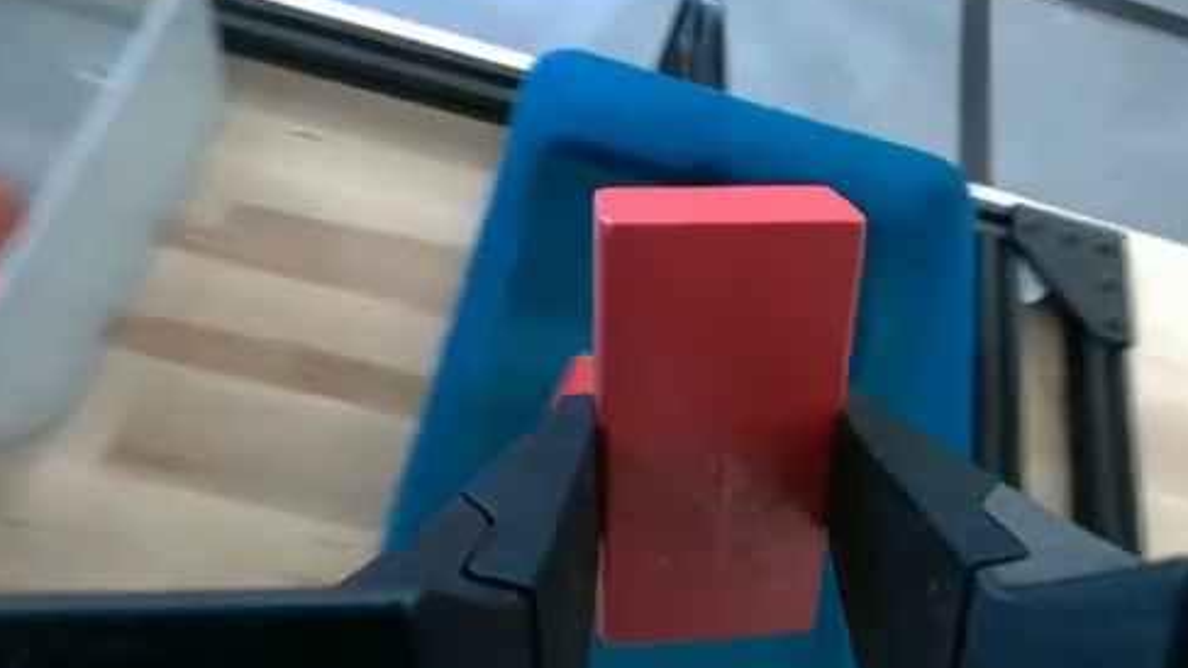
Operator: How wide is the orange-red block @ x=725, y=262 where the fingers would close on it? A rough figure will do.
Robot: ~0.03 meters.
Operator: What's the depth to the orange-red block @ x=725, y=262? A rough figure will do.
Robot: ~0.09 meters.
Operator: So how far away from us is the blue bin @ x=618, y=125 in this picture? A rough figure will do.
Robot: ~0.34 meters.
